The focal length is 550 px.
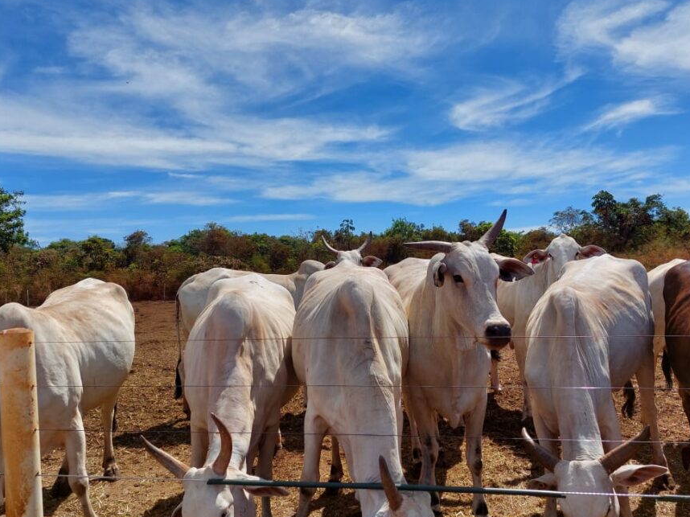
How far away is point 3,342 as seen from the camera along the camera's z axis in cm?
285

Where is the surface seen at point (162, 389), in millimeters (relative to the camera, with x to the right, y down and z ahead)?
(-2789, 2010, 8467)

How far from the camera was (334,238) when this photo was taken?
84.8 feet

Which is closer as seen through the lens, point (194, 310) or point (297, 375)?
point (297, 375)

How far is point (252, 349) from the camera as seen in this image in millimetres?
4128

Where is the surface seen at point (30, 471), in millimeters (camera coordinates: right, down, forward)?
(-1650, 1118, 2892)

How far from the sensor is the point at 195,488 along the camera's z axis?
2967 millimetres

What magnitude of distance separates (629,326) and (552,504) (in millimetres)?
1840

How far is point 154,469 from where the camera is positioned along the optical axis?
18.2ft

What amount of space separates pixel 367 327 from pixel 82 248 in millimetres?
27398

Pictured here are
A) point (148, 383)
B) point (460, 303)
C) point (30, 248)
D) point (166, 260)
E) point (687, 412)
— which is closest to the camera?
point (460, 303)

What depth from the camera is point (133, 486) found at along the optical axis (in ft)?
16.5

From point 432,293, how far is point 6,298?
2384 centimetres

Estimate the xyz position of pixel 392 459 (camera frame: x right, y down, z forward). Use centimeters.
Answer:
(27, 111, 306)

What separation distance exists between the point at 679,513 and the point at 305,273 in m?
5.80

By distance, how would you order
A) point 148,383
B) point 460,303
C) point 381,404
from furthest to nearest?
point 148,383 → point 460,303 → point 381,404

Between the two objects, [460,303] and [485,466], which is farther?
[485,466]

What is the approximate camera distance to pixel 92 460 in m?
5.76

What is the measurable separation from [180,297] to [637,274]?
19.4ft

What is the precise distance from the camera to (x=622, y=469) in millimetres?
3100

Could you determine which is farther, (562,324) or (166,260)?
(166,260)

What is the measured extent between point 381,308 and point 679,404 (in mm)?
4824

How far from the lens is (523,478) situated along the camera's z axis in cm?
490
